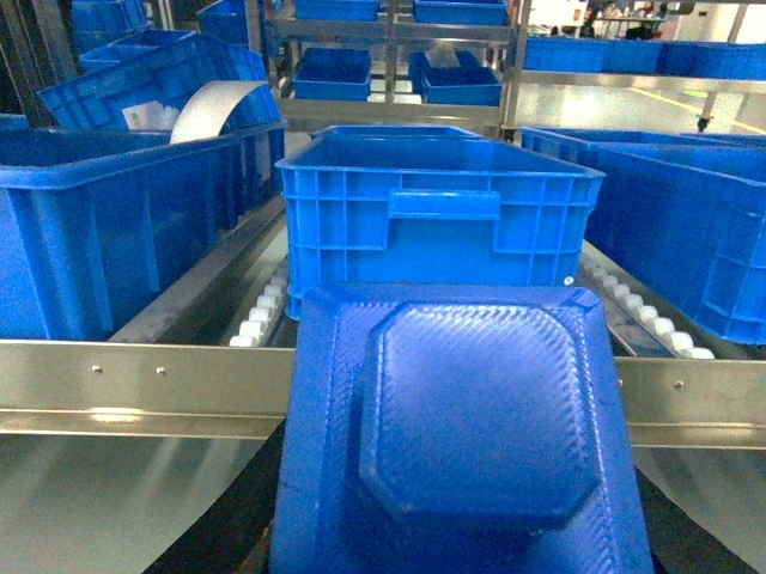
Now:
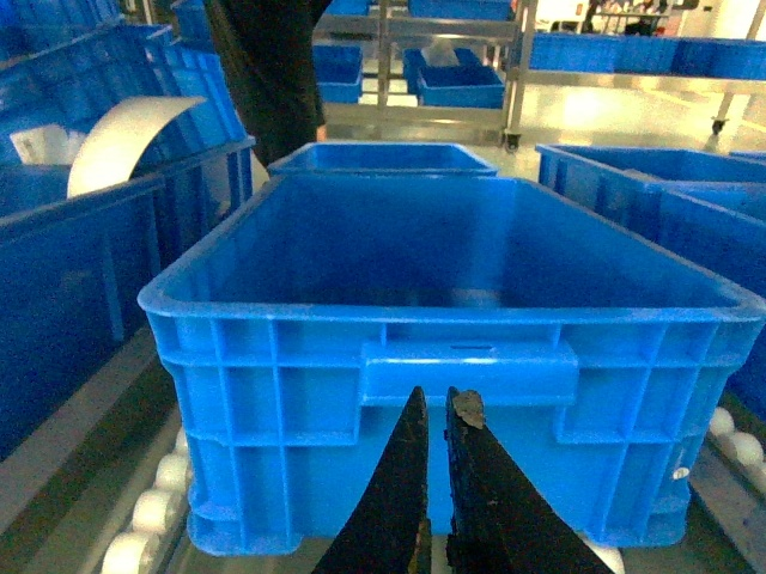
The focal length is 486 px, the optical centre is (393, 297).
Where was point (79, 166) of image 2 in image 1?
[181, 126]
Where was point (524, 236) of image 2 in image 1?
hidden
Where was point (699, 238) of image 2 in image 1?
[618, 177]
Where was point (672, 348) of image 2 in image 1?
[553, 196]
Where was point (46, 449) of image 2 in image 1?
[192, 284]
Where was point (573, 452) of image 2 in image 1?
[505, 261]
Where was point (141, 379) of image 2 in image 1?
[236, 260]
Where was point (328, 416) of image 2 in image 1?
[370, 233]
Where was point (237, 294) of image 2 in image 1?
hidden
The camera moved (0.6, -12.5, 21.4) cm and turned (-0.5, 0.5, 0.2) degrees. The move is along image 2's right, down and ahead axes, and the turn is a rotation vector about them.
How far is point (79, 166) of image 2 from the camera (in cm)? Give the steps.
Match in image 1: (181, 126)
Lens distortion: small
With the camera's turn undone = (181, 126) rotated by (0.5, -0.5, -0.2) degrees = (175, 121)
Shift in x = 175 − 79 = 96 px
Pixels from centre = 175 − 393 = -218 px
Depth = (focal length × move right − pixels from centre × move ahead) / shift = (486 × 0.6 − (-218) × 21.4) / 96 = (291.6 − (-4665.2)) / 96 = 4956.8 / 96 = 51.6 cm
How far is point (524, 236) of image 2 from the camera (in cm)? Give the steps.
Match in image 1: hidden, so can't triangulate
Depth by eye ≈ 57.8 cm
